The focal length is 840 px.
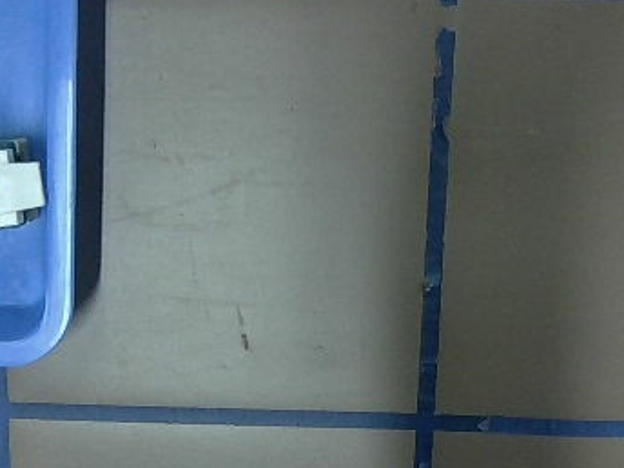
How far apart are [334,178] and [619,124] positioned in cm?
15.3

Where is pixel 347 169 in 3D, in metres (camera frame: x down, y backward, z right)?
(-0.034, -0.447, 0.019)

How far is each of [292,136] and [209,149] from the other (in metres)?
0.045

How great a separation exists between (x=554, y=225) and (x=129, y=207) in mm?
229

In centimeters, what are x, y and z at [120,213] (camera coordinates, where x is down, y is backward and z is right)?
(-1.1, -45.6, -10.3)

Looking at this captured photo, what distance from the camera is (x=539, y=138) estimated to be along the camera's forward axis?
0.441m

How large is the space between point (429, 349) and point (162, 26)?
225 millimetres

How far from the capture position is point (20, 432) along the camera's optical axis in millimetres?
484

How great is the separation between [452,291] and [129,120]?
196mm

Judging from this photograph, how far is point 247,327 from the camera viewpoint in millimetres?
467

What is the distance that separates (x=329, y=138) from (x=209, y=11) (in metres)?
0.090

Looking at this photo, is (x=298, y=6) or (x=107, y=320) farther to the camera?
(x=107, y=320)

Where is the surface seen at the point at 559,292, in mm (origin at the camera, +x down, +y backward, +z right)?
(32, -457, 135)

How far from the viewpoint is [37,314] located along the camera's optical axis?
17.86 inches

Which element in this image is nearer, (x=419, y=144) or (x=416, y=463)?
(x=419, y=144)

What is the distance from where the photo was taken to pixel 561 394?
1.539 ft

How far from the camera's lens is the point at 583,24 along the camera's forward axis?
1.403ft

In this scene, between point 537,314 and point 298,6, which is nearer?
point 298,6

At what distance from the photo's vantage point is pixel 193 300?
46.5 cm

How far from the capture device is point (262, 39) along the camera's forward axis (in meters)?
0.435

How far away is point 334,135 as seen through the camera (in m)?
0.444
